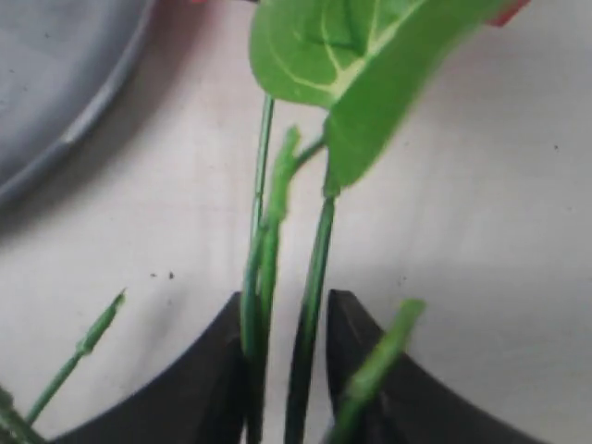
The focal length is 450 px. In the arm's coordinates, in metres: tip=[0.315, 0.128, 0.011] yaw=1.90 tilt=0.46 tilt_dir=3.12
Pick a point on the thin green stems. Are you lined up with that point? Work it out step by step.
Thin green stems: at (310, 278)
Spot straight below the gripper: (273, 304)
Error right in the picture ≈ 0.012 m
Error up in the picture ≈ 0.008 m
Picture right, in the arm's axes = (cos(yaw), sin(yaw)) = (cos(1.90), sin(1.90)) = (-0.323, 0.946)
Picture up, in the arm's axes = (-sin(yaw), cos(yaw)) = (-0.946, -0.323)
Move = error right × picture right + error up × picture up = 0.012 × (-0.323, 0.946) + 0.008 × (-0.946, -0.323) = (-0.011, 0.009) m
New position = tip + move = (0.315, 0.128) + (-0.011, 0.009) = (0.304, 0.137) m
Length of the move = √((-0.011)² + 0.009²) = 0.014 m
Lined up (within 0.02 m)? 0.014 < 0.02, so yes
